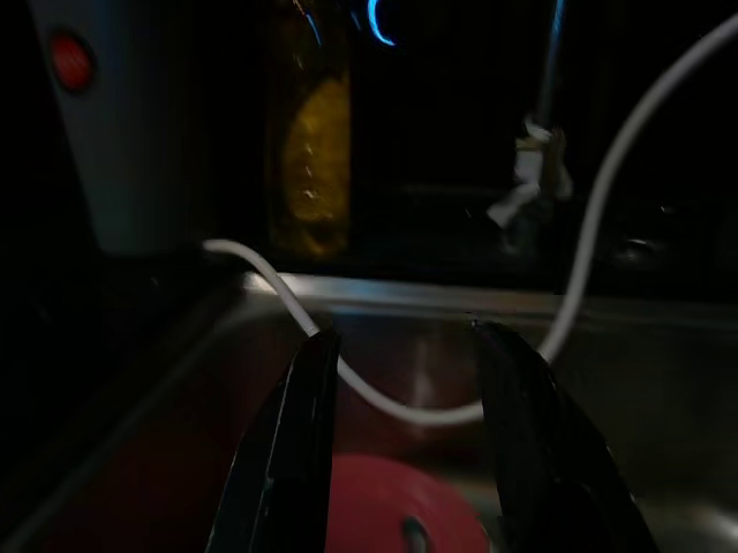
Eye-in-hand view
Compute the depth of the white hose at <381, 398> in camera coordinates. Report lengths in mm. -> Around 377 mm
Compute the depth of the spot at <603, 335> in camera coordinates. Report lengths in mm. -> Around 380 mm
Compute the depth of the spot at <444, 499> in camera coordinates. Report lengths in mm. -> Around 389 mm
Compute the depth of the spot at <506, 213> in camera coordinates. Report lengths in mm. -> Around 378 mm
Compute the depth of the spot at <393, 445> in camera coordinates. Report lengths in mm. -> Around 424 mm
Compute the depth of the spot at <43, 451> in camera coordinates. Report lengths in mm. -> Around 216 mm
